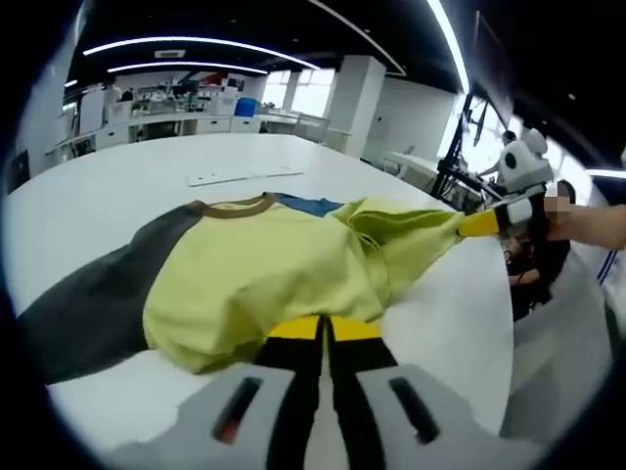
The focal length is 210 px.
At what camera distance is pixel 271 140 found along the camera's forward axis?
2.794 feet

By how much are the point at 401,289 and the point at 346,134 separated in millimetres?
3970

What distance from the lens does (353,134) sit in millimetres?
4162

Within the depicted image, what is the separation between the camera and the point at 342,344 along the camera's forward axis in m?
0.080

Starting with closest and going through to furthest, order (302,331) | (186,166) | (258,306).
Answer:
(302,331) < (258,306) < (186,166)

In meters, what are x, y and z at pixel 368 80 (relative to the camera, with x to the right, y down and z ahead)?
(1.007, -3.275, 3.579)

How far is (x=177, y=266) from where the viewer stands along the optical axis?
168 mm

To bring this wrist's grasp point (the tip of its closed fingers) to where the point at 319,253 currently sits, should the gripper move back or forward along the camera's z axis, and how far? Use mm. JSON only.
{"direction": "forward", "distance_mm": 27}

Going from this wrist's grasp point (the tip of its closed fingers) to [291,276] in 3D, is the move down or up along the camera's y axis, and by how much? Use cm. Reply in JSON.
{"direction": "up", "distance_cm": 2.0}

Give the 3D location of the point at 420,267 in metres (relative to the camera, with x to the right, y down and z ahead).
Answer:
(0.105, 0.040, 0.201)

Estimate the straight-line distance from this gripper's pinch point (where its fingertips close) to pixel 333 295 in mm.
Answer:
23

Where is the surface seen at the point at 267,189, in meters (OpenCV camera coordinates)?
(-0.108, -0.080, 0.392)

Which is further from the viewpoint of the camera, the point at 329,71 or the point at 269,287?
the point at 329,71

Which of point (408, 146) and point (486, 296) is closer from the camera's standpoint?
point (486, 296)

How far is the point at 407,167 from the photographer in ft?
7.981

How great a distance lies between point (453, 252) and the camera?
1.183ft

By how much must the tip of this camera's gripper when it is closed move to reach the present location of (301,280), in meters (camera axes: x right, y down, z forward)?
(-0.011, -0.017, 0.010)

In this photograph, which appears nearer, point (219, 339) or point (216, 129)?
point (219, 339)

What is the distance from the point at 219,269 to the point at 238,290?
0.083 m

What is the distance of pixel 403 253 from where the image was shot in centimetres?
20.5

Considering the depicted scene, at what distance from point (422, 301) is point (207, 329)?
0.232m

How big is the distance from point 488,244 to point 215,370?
0.681m

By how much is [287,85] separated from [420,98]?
13.964 ft

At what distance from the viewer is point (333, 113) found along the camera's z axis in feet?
13.844

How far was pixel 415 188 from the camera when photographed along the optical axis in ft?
2.449

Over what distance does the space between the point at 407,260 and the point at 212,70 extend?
7.576 meters

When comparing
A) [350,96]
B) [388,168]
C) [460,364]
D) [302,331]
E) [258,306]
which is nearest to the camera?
[302,331]
